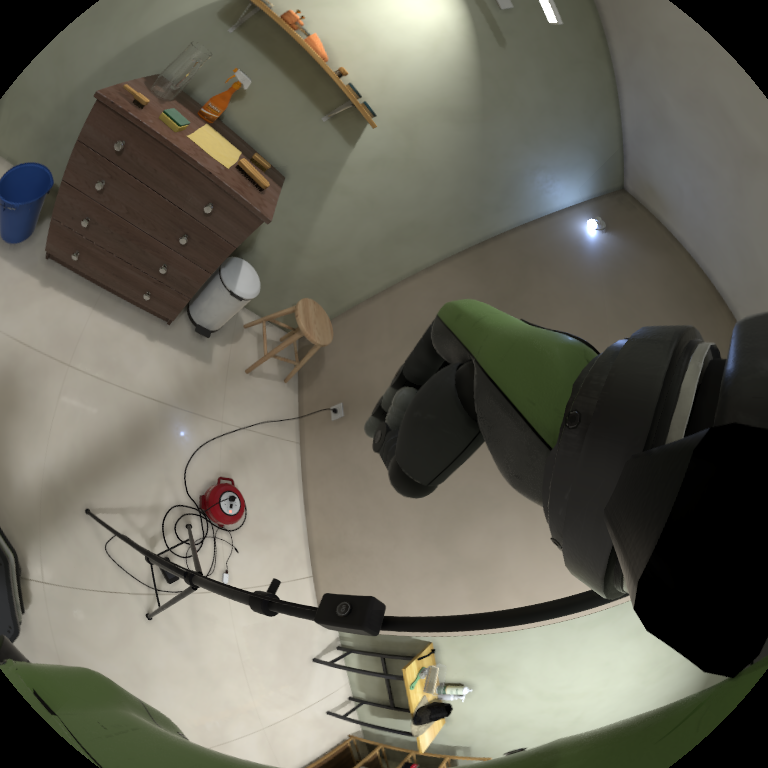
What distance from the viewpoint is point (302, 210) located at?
1162mm

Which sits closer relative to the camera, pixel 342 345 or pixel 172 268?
pixel 172 268

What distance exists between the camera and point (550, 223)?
4.140ft

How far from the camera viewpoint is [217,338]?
1.388 metres

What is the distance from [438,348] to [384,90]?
49.47 inches

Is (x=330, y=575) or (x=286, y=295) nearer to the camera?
(x=330, y=575)

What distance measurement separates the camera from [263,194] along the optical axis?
79.7 cm

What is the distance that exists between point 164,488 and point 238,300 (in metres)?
0.896

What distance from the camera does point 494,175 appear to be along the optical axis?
1.083 meters

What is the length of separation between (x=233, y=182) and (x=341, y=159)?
53.2 centimetres

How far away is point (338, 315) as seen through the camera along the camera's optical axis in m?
1.888

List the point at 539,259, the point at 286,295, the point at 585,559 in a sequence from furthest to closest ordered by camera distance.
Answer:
the point at 286,295 > the point at 539,259 > the point at 585,559

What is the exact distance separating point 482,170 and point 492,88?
434 millimetres

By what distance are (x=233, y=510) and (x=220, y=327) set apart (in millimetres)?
953

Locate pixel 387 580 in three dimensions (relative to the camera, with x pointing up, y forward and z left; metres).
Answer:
(-0.909, 1.120, -0.016)

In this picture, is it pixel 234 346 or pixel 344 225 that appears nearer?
pixel 344 225

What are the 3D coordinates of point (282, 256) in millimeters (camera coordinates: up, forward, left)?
(685, 1380, 546)

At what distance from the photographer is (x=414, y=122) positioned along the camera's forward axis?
2.751 feet

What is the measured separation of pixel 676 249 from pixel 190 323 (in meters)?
2.581

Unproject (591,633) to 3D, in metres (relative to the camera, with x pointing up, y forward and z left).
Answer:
(-1.063, 0.658, -0.884)

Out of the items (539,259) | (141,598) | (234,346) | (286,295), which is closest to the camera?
(141,598)

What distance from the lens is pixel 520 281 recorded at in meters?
1.268

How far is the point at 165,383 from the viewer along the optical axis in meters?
1.035
